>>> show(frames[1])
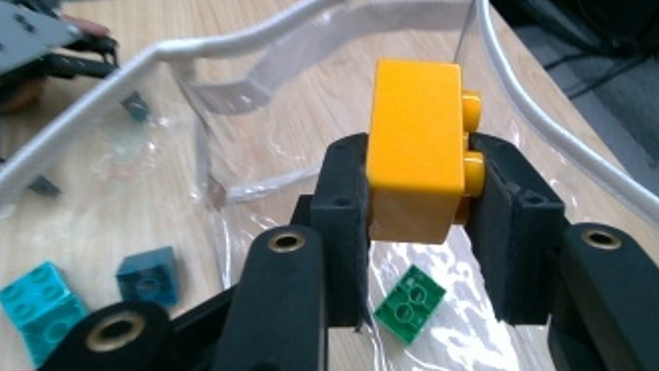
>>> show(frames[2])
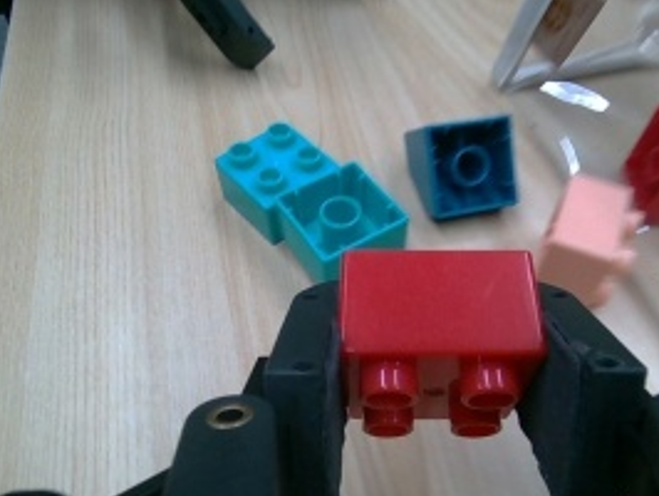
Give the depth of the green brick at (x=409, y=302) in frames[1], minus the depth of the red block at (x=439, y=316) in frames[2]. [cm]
21.1 cm.
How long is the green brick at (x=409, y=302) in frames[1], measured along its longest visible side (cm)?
Approximately 4.3 cm.
